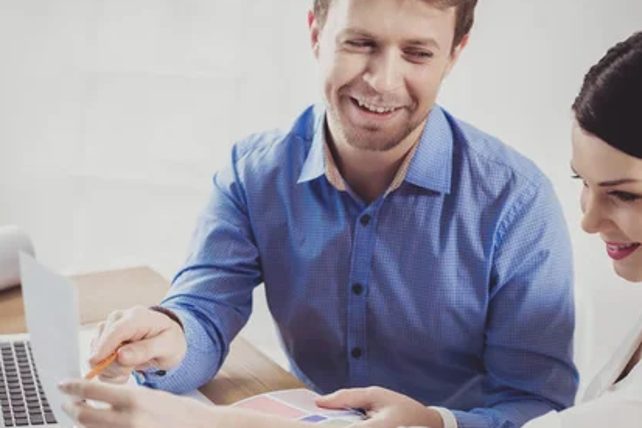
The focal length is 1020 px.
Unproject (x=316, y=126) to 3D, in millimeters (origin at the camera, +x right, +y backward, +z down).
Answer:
(-8, -1714, -146)

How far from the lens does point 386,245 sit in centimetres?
161

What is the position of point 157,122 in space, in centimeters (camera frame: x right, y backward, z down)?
(-43, -270, -24)

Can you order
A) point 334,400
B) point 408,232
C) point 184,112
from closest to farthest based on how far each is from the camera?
point 334,400
point 408,232
point 184,112

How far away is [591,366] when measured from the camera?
6.32 ft

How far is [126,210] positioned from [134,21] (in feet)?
1.69

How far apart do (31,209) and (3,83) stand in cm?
36

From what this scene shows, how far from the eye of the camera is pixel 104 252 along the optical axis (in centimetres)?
288

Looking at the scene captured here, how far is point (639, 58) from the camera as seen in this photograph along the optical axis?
106 centimetres

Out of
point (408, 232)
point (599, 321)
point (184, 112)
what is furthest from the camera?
point (184, 112)

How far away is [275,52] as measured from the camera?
8.19ft

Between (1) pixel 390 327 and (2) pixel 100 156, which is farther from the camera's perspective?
(2) pixel 100 156

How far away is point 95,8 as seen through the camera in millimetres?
2682

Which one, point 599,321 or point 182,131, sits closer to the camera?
point 599,321

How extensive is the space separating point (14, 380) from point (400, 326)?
585mm

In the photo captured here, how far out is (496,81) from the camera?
2.02 m

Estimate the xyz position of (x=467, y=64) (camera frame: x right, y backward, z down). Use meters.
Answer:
(0.30, -2.06, -0.30)

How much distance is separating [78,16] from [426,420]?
1.79m

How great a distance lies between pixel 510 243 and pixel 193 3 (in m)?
1.33

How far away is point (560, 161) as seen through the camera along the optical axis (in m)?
1.95

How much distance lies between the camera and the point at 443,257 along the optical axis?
1.58 m

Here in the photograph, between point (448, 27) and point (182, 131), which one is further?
point (182, 131)

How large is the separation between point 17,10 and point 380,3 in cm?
160
